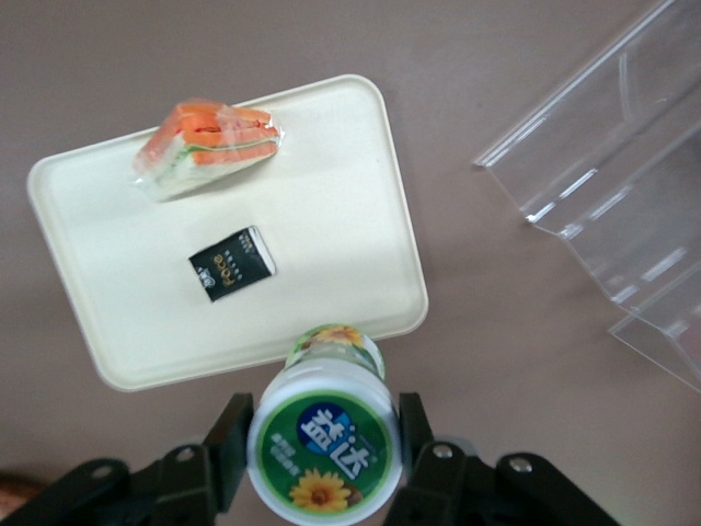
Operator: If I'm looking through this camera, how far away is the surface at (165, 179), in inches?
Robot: 14.9 inches
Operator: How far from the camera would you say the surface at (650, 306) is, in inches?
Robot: 17.4 inches
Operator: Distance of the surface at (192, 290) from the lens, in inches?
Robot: 18.1 inches
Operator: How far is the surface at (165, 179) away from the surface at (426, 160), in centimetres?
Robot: 24.8 centimetres
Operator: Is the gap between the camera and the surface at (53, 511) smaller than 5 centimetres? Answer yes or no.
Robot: no
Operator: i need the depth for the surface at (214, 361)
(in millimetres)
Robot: 475 millimetres
